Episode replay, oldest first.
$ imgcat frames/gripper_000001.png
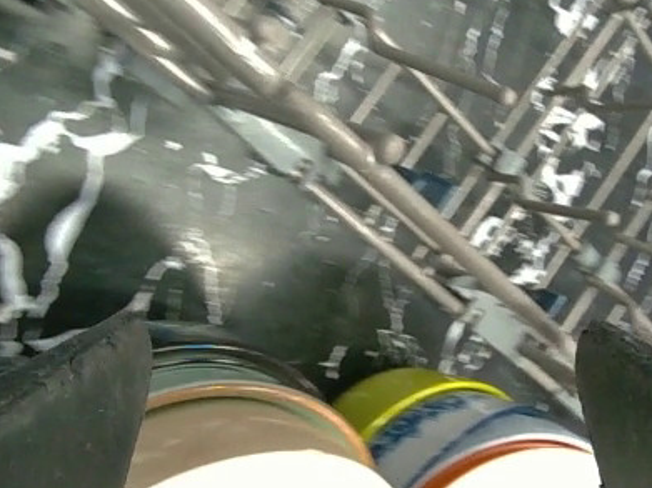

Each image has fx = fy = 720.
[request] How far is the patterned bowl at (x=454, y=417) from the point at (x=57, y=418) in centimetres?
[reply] 19.1 centimeters
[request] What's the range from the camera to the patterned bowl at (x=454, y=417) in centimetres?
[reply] 27.3 centimeters
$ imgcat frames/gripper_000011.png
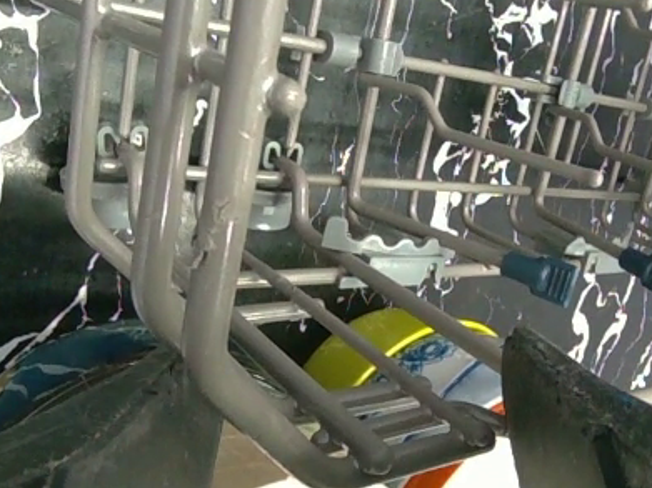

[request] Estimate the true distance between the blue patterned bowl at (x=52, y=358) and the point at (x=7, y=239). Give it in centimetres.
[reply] 4.8 centimeters
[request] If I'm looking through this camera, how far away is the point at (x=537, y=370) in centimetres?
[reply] 11.4 centimeters
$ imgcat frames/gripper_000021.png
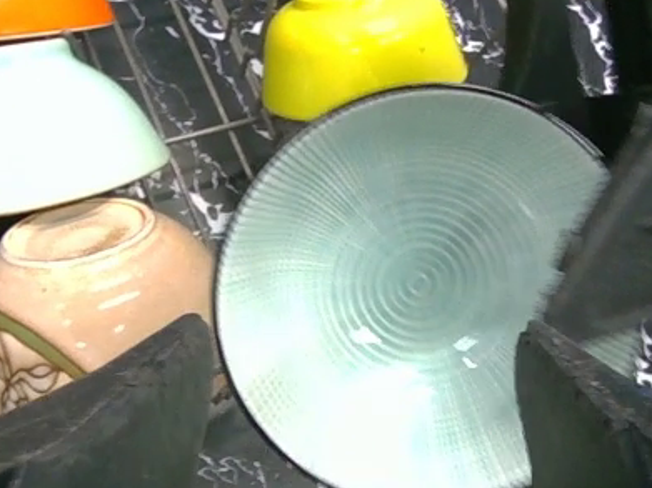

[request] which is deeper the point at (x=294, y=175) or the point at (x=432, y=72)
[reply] the point at (x=432, y=72)
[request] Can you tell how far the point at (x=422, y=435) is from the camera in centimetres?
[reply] 19.6 centimeters
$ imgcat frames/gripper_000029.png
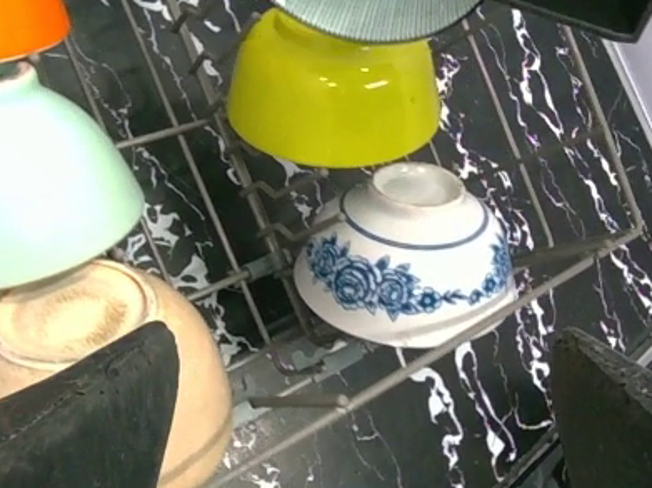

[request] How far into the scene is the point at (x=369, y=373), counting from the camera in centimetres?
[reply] 47.9 centimeters
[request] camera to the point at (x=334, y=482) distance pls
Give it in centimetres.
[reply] 45.4 centimeters
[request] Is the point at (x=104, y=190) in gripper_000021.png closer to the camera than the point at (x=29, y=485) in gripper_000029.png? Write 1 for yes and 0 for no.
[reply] 0
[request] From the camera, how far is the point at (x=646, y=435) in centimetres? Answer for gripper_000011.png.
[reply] 8.3 centimeters
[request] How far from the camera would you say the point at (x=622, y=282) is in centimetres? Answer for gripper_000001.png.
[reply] 41.1 centimeters
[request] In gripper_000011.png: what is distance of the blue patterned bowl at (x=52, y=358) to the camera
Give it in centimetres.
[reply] 20.6 centimeters
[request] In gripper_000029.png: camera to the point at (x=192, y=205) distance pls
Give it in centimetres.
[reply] 44.1 centimeters
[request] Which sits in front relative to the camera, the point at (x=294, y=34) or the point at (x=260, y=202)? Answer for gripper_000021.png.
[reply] the point at (x=260, y=202)
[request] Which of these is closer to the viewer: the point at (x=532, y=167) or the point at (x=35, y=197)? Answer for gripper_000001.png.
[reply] the point at (x=35, y=197)
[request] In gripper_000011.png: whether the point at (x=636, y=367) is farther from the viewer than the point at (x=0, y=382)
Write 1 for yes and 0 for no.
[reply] 1
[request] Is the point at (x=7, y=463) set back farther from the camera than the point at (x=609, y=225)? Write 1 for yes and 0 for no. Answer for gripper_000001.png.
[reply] 0
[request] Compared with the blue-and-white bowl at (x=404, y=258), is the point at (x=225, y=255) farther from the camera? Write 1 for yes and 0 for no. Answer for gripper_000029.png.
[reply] 1
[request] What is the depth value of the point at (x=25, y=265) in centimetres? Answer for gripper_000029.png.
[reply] 26.6 centimeters
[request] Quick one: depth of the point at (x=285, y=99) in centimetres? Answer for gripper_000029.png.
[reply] 33.6 centimeters
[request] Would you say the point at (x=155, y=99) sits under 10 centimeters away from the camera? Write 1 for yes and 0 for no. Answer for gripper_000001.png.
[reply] 0
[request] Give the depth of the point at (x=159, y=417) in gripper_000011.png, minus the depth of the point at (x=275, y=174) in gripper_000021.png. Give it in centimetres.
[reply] -7.2 centimeters
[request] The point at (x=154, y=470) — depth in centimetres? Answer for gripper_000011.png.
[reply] 10.1 centimeters
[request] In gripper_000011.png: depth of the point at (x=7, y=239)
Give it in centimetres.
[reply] 23.1 centimeters
